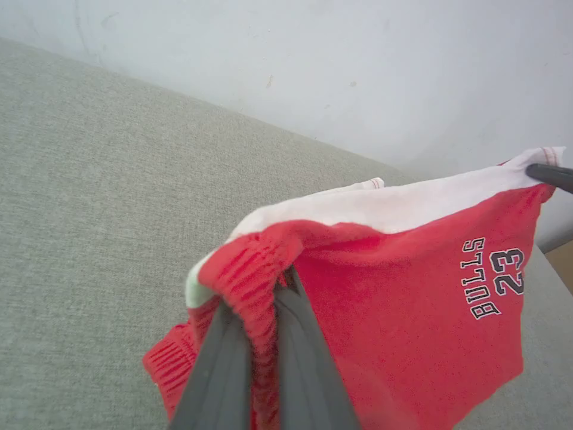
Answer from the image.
How far away does the point at <286, 25> sit from the point where this was shot? No need to be exact.
approx. 39 centimeters

what's the real distance the point at <120, 65> to the point at <179, 308>
No need to be exact.
approx. 41 centimeters

distance camera the point at <83, 252>
No need to be exact.
approx. 16 centimeters

